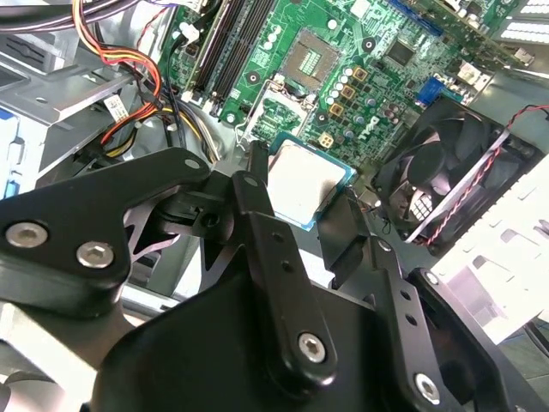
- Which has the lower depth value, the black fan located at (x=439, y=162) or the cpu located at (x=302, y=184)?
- The cpu is closer.
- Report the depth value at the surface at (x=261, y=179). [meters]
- Its depth is about 0.118 m.
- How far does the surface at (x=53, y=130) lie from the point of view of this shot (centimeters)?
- Maybe 26.1 cm.
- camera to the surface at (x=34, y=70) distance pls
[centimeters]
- Its depth is about 22.2 cm.
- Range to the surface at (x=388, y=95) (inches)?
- It's roughly 12.6 in from the lens.
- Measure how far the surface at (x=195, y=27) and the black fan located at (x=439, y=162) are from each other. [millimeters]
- Around 216 mm.
